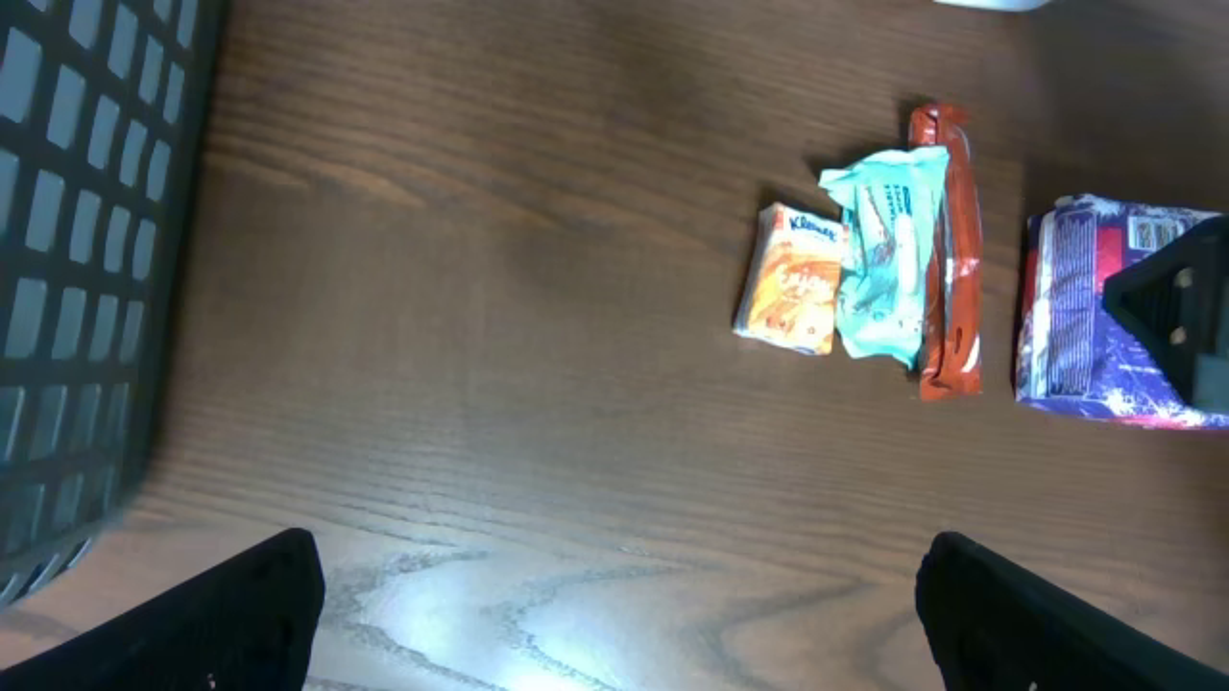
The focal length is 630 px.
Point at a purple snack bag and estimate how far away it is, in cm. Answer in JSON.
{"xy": [1089, 377], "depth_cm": 34.0}
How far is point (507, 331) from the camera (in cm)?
34.4
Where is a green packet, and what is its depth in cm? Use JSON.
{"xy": [890, 190], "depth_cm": 33.6}
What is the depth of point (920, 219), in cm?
33.8
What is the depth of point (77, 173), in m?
0.24
